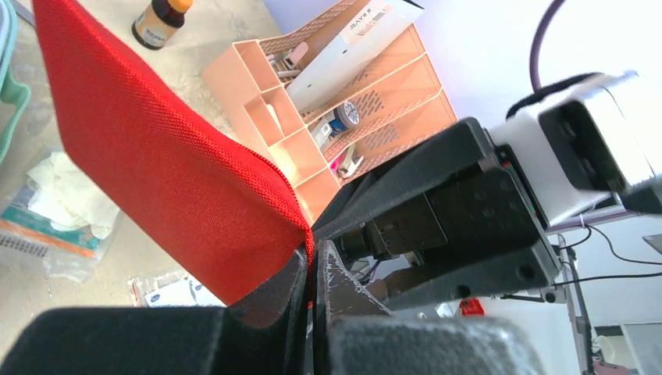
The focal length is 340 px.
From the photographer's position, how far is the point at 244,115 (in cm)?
55.1

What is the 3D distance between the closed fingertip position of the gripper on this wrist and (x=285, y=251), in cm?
1.6

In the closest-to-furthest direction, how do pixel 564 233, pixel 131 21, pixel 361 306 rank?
1. pixel 361 306
2. pixel 131 21
3. pixel 564 233

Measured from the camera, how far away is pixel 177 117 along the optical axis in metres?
0.133

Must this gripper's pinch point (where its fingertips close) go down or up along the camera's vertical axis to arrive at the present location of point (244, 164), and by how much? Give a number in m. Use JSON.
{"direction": "up", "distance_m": 0.035}

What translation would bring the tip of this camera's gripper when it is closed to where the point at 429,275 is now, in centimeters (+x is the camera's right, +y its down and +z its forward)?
(5.8, 2.1, 3.3)

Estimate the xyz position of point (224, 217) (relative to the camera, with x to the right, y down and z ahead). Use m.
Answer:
(-0.048, 0.011, 0.143)

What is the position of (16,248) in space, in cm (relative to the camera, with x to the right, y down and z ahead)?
(-29.4, 5.3, 30.6)

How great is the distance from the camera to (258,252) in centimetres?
14.5

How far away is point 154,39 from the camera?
0.471 meters

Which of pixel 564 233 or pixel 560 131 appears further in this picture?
pixel 564 233

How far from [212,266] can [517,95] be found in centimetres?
74.4

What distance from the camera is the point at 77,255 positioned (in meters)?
0.340

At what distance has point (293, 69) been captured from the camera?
2.439ft

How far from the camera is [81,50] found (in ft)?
0.449

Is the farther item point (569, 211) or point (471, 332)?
point (569, 211)

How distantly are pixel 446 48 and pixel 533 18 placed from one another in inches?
6.49

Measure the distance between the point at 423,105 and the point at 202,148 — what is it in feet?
2.235

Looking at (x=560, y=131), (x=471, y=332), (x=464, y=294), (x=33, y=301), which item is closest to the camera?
(x=471, y=332)

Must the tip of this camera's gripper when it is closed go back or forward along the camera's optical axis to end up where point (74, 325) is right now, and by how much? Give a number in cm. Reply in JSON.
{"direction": "back", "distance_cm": 11.5}

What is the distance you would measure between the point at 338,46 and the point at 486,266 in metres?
0.444

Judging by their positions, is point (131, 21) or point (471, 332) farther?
point (131, 21)

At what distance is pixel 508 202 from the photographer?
0.544 feet

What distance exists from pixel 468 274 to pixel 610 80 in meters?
0.104

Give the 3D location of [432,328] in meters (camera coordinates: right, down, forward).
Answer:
(0.010, 0.014, 0.034)

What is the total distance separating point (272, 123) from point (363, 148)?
33.0 cm

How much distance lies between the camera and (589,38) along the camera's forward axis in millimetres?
619
